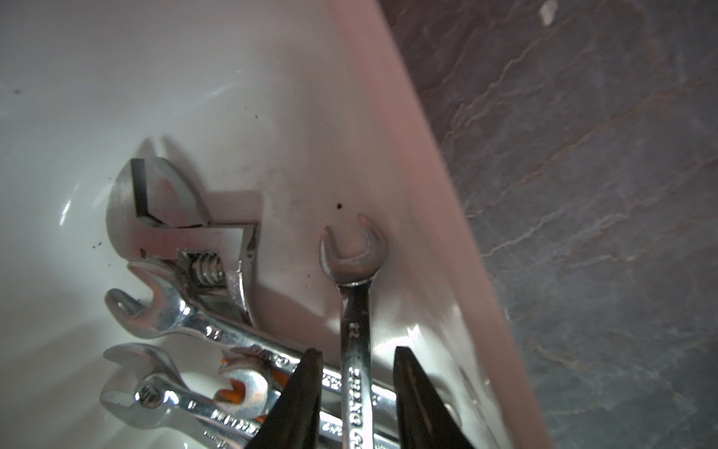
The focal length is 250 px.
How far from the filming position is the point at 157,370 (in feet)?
0.36

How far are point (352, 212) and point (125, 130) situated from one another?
0.317 ft

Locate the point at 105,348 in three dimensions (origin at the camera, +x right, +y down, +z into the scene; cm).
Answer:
(-11.3, 5.4, 11.4)

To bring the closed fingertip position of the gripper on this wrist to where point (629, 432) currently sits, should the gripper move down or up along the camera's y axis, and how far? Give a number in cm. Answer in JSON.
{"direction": "down", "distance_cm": 3.7}

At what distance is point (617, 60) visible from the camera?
89mm

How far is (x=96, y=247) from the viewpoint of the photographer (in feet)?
0.37

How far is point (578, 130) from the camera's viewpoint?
0.09 metres

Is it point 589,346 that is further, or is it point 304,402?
point 589,346

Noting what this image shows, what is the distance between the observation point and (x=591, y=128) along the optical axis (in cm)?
9.3

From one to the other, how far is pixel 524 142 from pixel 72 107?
176mm

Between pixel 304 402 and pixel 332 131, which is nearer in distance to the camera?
pixel 304 402

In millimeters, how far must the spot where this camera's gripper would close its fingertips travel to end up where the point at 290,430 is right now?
37

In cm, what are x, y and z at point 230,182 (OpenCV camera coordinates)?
(-5.2, -1.5, 10.5)

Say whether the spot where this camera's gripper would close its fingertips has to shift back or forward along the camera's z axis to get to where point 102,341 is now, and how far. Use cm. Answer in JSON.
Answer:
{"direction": "forward", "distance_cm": 2.0}

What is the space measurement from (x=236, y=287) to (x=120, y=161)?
0.07m

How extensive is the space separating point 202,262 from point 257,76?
7.2 cm

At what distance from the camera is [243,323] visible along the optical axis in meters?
0.11

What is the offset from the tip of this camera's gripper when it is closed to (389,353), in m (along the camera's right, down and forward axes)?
(0.015, 0.005, 0.019)

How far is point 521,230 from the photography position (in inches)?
3.99

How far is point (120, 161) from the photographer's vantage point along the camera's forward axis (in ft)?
0.34

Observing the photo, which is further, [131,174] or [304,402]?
[131,174]

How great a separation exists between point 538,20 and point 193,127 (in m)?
0.13

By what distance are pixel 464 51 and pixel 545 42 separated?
28 mm

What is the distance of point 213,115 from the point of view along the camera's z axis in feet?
0.32

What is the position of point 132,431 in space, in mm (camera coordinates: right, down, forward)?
(-103, 91, 117)
